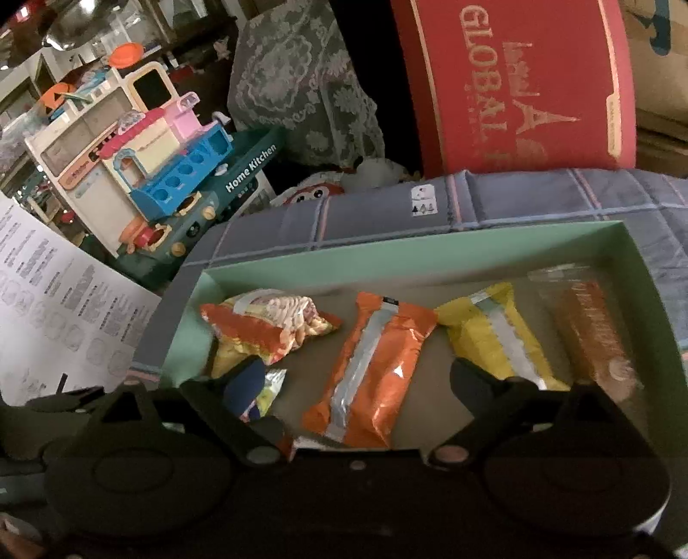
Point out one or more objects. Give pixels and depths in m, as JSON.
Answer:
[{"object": "orange foil packet", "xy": [370, 365], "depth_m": 0.214}, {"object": "red printed carton", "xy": [516, 86], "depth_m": 0.324}]

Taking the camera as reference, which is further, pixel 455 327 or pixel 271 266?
pixel 271 266

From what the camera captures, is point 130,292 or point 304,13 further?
point 304,13

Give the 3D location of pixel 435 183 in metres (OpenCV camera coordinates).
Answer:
(0.091, -0.116, 0.350)

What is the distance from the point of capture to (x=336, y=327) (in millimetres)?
263

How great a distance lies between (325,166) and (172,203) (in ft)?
1.511

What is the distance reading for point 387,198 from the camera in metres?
0.361

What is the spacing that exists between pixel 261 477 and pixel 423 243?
0.206m

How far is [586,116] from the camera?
0.994ft

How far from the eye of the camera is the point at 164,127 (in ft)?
2.070

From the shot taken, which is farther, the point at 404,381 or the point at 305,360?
the point at 305,360

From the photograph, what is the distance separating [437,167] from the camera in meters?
0.444

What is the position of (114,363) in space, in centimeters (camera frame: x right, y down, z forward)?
(-38.8, 12.8, 39.2)

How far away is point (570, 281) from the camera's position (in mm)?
200

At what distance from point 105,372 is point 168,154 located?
546mm

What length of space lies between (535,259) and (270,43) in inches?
36.94

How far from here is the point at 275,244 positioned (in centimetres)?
37.5

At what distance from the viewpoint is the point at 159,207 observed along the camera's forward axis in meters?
0.589
